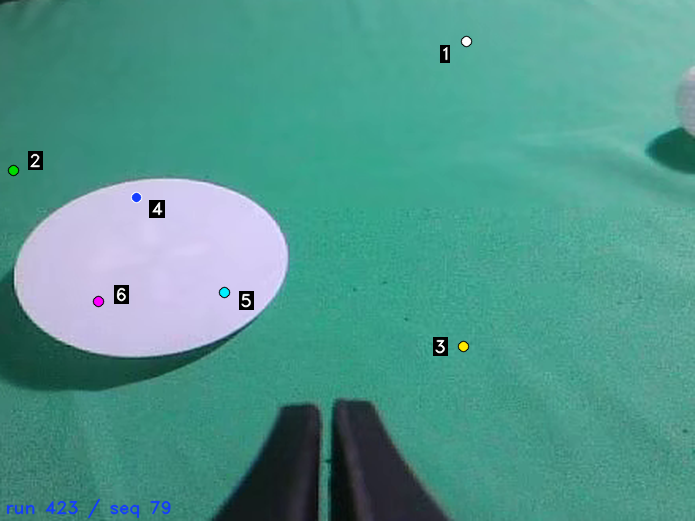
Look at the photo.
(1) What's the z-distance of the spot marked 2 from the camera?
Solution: About 43.4 cm
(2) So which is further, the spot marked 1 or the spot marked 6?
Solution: The spot marked 1
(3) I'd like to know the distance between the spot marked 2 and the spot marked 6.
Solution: About 15.1 cm
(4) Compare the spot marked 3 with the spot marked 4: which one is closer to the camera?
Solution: The spot marked 3
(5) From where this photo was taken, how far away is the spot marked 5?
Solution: About 33.2 cm
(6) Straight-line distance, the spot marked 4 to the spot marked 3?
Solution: About 17.9 cm
